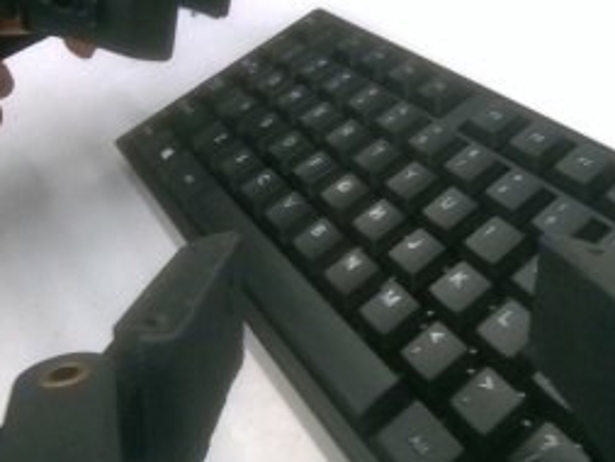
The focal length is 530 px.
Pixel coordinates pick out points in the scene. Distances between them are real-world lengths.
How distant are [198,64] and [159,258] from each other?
143 mm

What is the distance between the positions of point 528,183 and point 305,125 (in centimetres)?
9.4

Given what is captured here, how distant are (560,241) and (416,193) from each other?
0.089 meters

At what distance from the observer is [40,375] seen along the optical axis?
0.067 meters

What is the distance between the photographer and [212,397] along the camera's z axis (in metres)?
0.082

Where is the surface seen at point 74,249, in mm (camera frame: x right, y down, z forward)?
(-103, 8, 241)

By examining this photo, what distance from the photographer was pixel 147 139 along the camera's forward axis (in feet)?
0.812

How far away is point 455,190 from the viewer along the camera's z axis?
0.172 metres

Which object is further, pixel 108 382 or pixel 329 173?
pixel 329 173

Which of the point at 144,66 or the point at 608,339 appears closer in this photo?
the point at 608,339

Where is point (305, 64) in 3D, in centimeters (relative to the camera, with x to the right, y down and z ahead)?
(-0.1, -7.8, 24.9)

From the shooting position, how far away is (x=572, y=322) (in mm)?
83

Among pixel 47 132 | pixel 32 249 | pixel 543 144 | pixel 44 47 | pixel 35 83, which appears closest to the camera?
pixel 543 144

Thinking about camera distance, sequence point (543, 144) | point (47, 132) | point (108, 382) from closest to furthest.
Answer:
point (108, 382) < point (543, 144) < point (47, 132)

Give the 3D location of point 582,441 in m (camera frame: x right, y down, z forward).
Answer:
(0.064, 0.049, 0.119)

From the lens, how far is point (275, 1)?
13.37 inches

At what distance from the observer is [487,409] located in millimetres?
128

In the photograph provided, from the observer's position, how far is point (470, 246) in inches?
6.22

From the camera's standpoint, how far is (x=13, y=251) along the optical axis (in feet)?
0.823

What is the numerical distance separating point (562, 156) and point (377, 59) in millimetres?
94

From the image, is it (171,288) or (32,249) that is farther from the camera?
(32,249)

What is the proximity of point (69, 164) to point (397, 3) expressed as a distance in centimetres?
20.1
